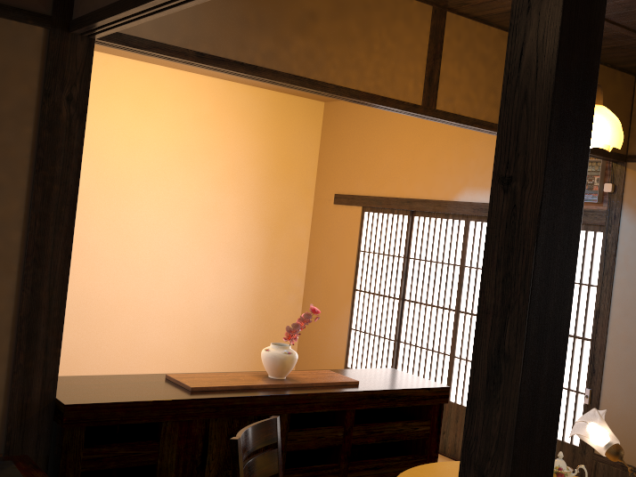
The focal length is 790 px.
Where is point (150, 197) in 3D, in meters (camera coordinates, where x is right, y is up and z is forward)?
(-1.53, 0.38, 7.18)

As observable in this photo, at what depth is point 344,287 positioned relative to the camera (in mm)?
7774

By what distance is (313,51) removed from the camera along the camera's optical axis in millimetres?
3825

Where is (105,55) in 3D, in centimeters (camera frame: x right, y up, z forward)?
(-185, 160, 682)

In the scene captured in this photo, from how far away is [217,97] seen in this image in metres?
7.51

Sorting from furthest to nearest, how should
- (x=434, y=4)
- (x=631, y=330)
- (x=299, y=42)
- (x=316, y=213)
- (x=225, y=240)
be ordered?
1. (x=316, y=213)
2. (x=225, y=240)
3. (x=631, y=330)
4. (x=434, y=4)
5. (x=299, y=42)

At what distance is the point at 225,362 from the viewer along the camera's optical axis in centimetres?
781

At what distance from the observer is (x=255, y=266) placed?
7.92m

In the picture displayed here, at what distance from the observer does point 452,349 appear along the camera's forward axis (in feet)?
21.8

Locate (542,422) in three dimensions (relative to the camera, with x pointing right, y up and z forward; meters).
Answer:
(0.36, -0.29, 1.28)

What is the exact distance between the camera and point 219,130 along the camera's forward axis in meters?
7.55

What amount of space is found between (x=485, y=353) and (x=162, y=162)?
6228mm

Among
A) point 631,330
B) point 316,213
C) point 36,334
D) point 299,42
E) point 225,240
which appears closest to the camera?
point 36,334

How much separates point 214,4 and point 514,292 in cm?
261

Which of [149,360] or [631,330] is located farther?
[149,360]

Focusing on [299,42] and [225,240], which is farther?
[225,240]

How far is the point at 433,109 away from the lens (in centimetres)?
432

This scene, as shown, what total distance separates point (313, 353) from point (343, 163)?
1966 mm

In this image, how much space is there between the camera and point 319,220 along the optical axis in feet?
26.9

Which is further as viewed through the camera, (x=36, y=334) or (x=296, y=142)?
(x=296, y=142)

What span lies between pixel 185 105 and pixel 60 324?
4.43 metres

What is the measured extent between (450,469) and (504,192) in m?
2.81

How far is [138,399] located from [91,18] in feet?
5.14
